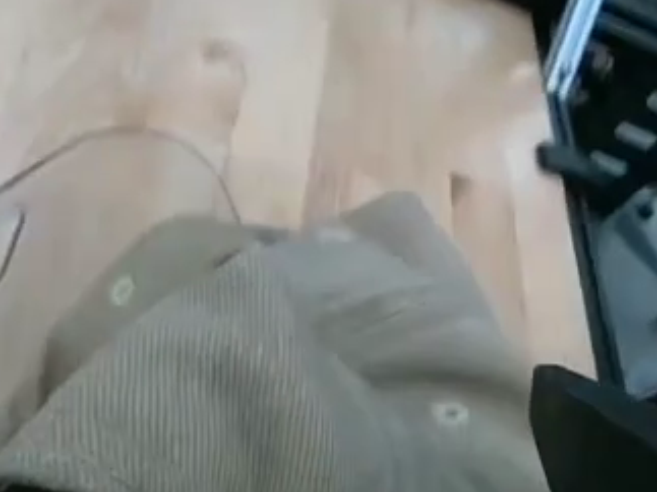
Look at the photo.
### For this image, determine the depth of the point at 62,456. Measure in inches. Return JSON.
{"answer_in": 3}

### For this image, determine the depth of the point at 121,76. Measure in inches. Return JSON.
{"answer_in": 15}

### For this image, determine the depth of the point at 558,15. Measure in inches. Return JSON.
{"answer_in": 23}

### For this image, determine the depth of the point at 621,88. Measure in inches. Return JSON.
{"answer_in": 26}

### For this image, determine the depth of the point at 405,104. Measure in inches. Return JSON.
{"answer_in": 18}

### For this image, determine the depth of the point at 566,427. Measure in inches. Return JSON.
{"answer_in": 4}

### the depth at the point at 615,411 (inches)? Return JSON.
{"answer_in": 3}

